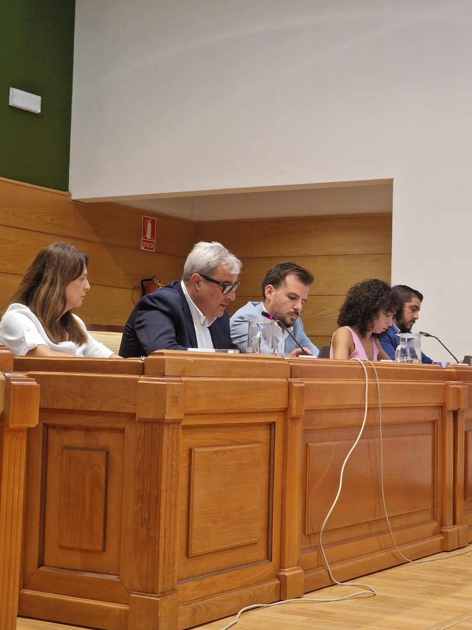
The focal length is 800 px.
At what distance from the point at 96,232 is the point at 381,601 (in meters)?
4.33

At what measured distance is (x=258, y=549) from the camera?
7.15 feet

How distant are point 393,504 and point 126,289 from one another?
388 centimetres

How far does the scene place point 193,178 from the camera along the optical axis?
212 inches

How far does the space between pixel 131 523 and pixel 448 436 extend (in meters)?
1.59

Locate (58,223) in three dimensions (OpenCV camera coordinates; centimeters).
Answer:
(-128, -66, 577)

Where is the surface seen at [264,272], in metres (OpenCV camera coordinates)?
(0.24, -0.35, 6.68)

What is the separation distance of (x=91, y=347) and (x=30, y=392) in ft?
4.61

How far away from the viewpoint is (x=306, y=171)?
4977 millimetres

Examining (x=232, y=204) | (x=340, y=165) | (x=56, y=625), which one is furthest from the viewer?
(x=232, y=204)

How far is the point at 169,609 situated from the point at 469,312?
3.10m

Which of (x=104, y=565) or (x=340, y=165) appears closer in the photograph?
(x=104, y=565)

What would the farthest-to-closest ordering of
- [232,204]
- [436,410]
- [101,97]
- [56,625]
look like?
[232,204] → [101,97] → [436,410] → [56,625]

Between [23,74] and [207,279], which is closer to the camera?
[207,279]

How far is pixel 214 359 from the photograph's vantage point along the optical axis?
81.4 inches

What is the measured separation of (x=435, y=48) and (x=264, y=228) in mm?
2393

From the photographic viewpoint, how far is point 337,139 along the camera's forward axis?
16.0ft

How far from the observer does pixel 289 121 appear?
5.05 m

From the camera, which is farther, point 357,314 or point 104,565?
point 357,314

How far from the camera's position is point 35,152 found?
18.4ft

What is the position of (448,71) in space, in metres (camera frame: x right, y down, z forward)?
(1.23, -1.40, 4.62)

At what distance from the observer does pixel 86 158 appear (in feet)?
19.1

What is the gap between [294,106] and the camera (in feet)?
16.5
